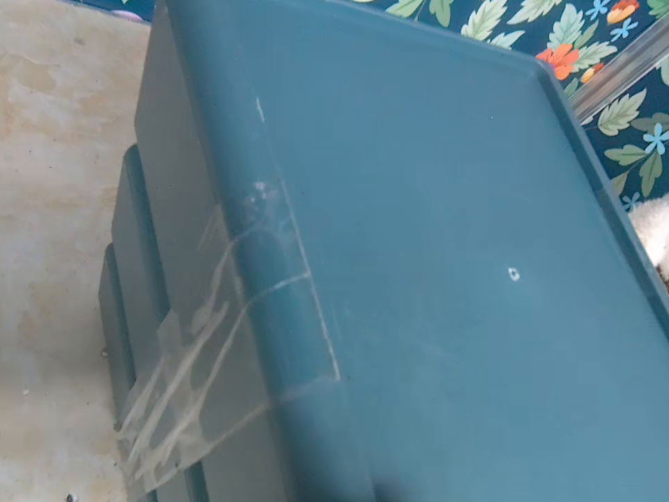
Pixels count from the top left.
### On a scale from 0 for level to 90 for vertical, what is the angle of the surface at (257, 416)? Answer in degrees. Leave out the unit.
90

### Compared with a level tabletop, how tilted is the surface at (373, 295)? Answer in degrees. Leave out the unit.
1

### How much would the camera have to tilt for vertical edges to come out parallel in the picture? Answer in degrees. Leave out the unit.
47

